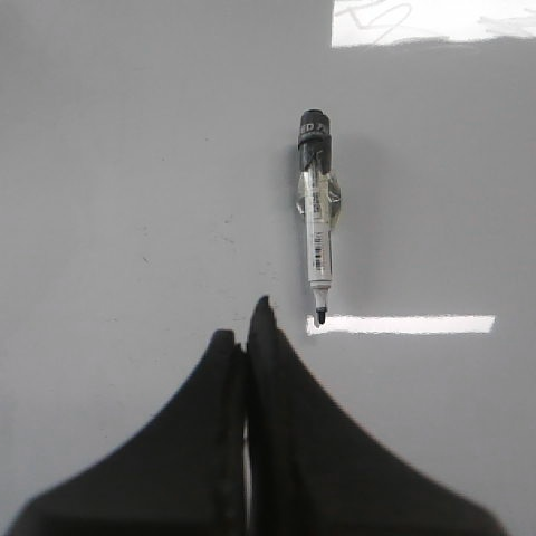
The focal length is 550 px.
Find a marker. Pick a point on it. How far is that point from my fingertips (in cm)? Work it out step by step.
Where the fingertips would meet: at (248, 401), depth: about 11.6 cm
Marker: at (317, 218), depth: about 34.4 cm
Ahead = object depth - fingertip depth = 34.4 - 11.6 = 22.8 cm
Right of the fingertips: about 4.2 cm
Down from the fingertips: about -5.0 cm
Straight-line distance = sqrt(ahead^2 + right^2 + down^2) = sqrt(22.8^2 + 4.2^2 + (-5.0)^2) = 23.7 cm
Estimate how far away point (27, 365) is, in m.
0.350
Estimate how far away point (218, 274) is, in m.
0.360
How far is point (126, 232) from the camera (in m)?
0.369
